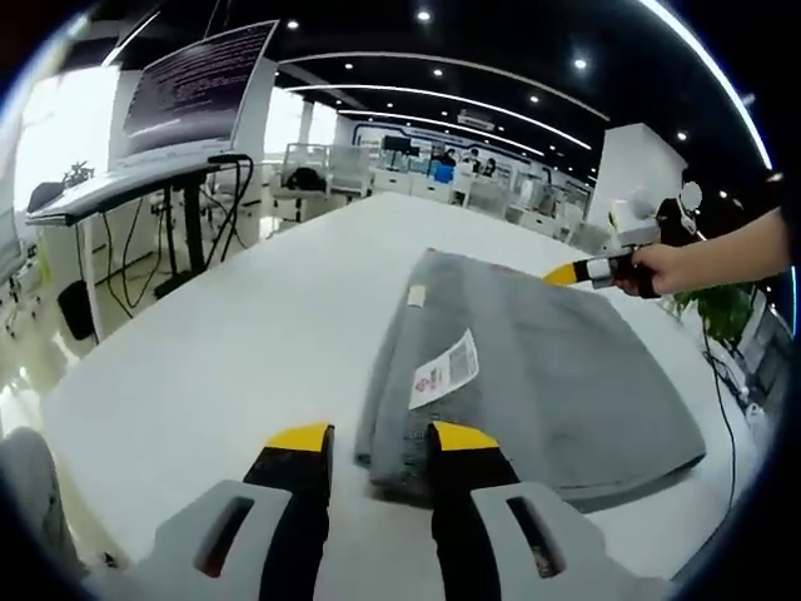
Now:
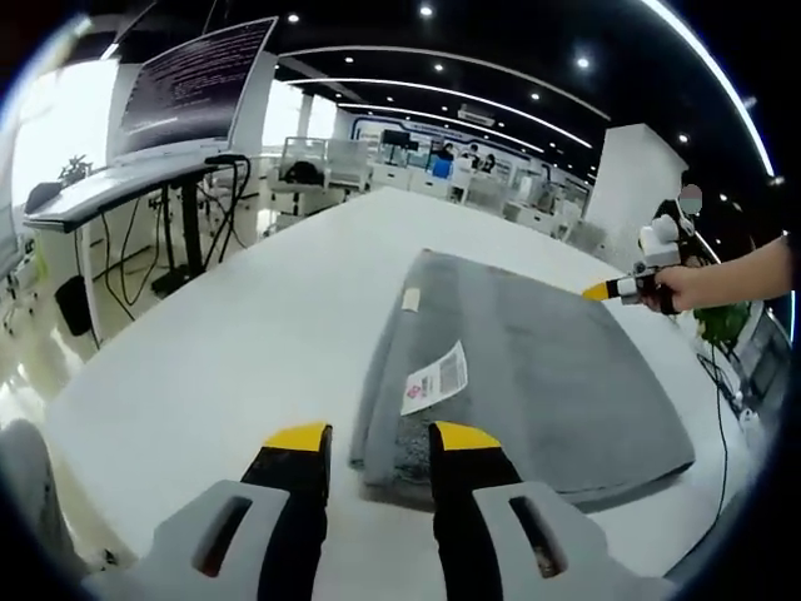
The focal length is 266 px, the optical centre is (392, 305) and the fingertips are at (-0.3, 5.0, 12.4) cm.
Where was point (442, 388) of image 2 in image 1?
[452, 379]
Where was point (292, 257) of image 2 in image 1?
[294, 259]
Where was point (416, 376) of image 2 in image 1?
[424, 368]
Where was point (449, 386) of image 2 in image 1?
[460, 376]
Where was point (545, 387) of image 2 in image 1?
[554, 382]
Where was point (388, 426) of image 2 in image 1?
[395, 421]
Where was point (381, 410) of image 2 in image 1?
[387, 406]
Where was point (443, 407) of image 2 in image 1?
[453, 399]
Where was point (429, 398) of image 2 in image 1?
[439, 390]
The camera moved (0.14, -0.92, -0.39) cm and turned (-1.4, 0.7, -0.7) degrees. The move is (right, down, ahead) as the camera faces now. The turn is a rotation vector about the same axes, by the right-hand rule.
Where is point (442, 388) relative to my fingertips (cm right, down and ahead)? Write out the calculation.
In image 1: (452, 379)
Lens distortion: too large to triangulate
Estimated depth ~ 14.5 cm
Right of the camera ~ 2.8 cm
Down from the camera ~ 4.8 cm
From the fingertips = (right, down, depth) - fingertips = (2.8, 4.8, 14.5) - (-0.3, 5.0, 12.4) = (3.1, -0.2, 2.1) cm
Between the fingers? no
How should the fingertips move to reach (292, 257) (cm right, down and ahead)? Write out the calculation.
In image 1: (294, 259)
Lens distortion: small
With the camera's turn undone = (294, 259) rotated by (1.4, -0.7, 0.7) degrees = (290, 251)
Disparity in y = 251 - 257 = -6 px, too small to triangulate
Estimated depth ~ 31.1 cm
Right of the camera ~ -12.5 cm
Down from the camera ~ -5.9 cm
From the fingertips = (right, down, depth) - fingertips = (-12.5, -5.9, 31.1) - (-0.3, 5.0, 12.4) = (-12.2, -10.9, 18.7) cm
Between the fingers? no
